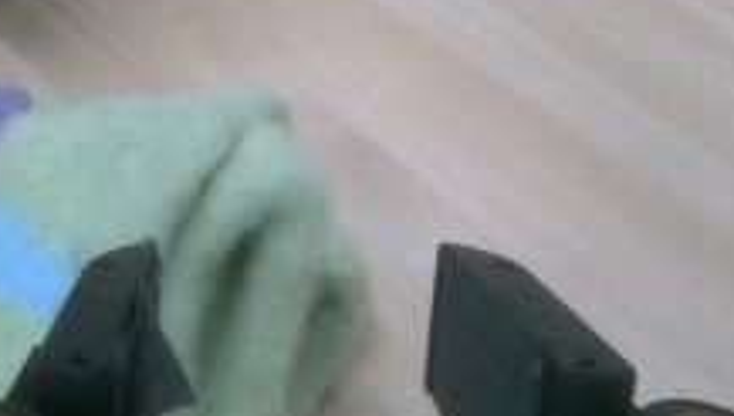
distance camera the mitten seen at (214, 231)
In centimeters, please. I'd say 11.9 cm.
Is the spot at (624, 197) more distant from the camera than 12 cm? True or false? true
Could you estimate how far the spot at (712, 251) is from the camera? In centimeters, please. It's 16.4 cm away.
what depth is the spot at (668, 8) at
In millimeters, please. 192 mm from the camera.
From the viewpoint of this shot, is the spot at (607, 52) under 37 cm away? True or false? true
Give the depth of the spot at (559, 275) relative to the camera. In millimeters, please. Roughly 164 mm.
